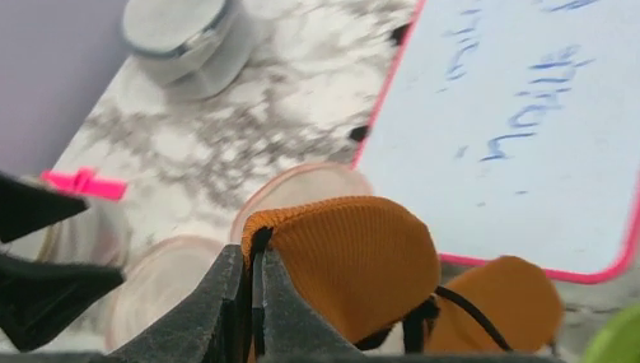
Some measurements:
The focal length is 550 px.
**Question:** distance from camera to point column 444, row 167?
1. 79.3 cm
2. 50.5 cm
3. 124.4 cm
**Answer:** 2.

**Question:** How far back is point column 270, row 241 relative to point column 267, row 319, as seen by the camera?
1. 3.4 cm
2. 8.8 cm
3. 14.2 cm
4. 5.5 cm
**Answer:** 4.

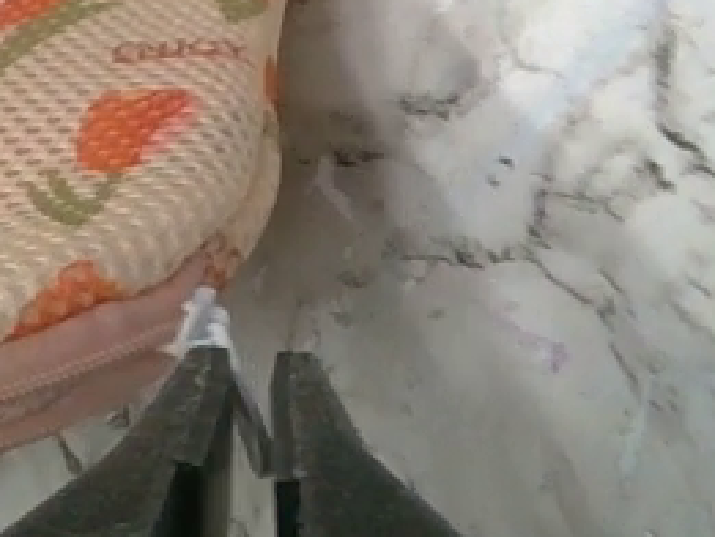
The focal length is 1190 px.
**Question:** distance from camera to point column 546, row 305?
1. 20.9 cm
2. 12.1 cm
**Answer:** 1.

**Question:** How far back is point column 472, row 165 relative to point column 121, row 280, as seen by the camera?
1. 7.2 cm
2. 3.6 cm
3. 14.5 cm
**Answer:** 1.

